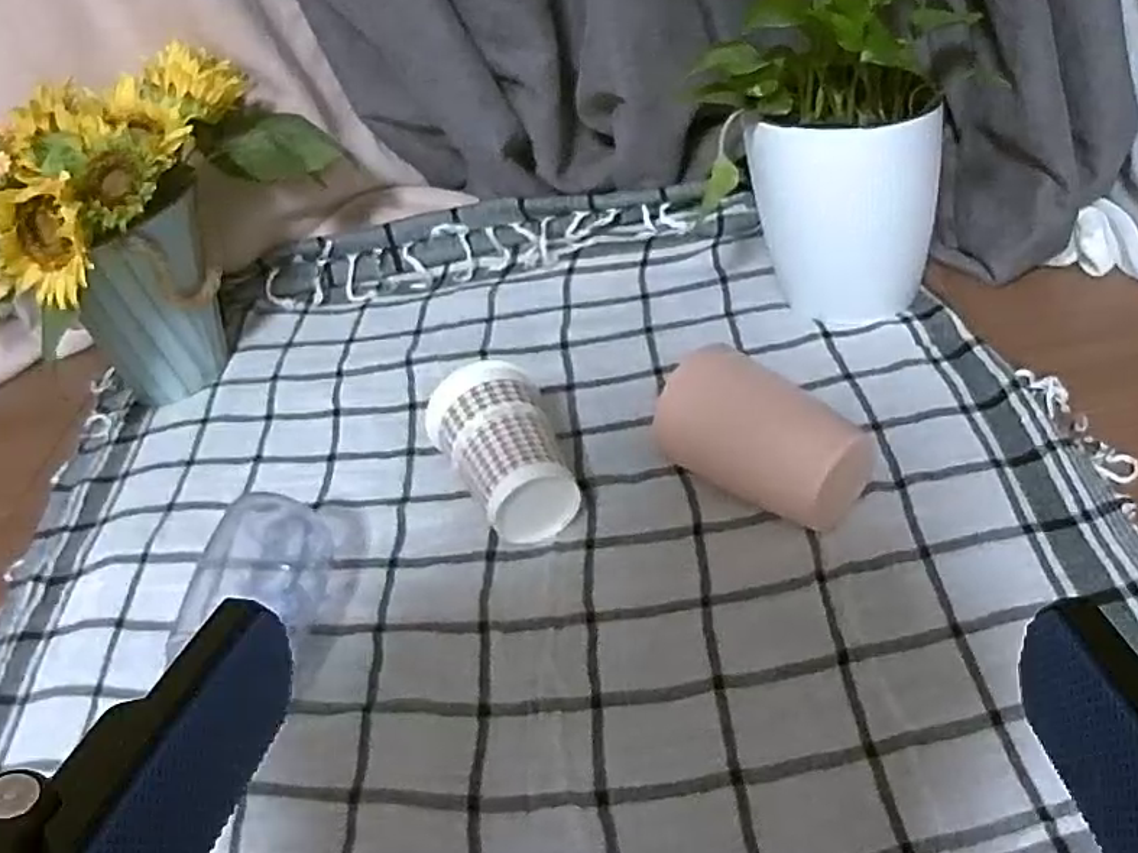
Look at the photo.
Question: Quick question, how long is the paper cup seen at (505,450)?
Answer: Somewhere around 112 mm.

Question: 100 mm of clearance, enough for the paper cup seen at (505,450)? Yes or no?
Answer: Yes

